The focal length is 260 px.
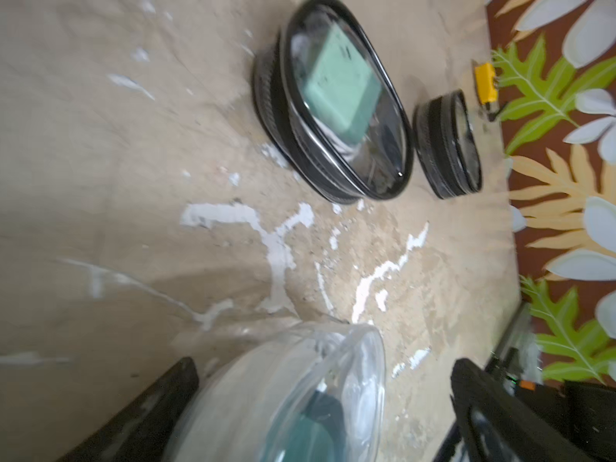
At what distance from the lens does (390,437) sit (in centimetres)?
19.0

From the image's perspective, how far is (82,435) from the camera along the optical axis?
8.6 cm

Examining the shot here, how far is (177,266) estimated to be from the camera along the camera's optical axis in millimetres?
106

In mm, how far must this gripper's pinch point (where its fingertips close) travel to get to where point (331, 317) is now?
65

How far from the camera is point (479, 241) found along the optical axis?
14.45 inches

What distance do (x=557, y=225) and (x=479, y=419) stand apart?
0.661 meters

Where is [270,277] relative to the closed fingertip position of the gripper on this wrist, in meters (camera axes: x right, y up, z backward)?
(-0.025, 0.028, -0.038)

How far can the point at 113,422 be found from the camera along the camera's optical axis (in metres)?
0.069

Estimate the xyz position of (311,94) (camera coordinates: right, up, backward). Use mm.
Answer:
(2, 63, -127)

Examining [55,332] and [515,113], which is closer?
[55,332]

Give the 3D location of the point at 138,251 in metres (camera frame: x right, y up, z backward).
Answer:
(-0.061, -0.007, -0.098)

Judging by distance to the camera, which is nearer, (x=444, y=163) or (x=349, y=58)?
(x=349, y=58)

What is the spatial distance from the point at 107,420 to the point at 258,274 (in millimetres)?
69

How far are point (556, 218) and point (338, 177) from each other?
65.4cm

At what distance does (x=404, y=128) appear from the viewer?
0.537 feet

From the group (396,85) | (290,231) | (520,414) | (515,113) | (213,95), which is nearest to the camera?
(520,414)

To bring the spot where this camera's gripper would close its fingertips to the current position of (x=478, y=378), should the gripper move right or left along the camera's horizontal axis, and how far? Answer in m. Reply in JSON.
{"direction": "right", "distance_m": 0.048}

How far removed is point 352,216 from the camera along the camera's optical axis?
18.0cm

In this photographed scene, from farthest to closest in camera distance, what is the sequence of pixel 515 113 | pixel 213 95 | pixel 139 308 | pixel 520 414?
pixel 515 113 → pixel 213 95 → pixel 139 308 → pixel 520 414

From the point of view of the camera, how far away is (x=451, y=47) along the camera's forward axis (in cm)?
34.8

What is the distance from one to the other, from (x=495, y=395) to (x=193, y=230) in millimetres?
118

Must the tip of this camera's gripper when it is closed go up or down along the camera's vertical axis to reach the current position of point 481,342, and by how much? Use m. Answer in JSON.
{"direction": "down", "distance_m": 0.094}

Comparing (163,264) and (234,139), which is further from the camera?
(234,139)

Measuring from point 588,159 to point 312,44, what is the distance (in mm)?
667

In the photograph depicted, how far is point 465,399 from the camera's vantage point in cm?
8.6

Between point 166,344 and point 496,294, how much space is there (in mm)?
483

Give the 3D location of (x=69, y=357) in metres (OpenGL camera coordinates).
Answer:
(-0.073, -0.036, -0.085)
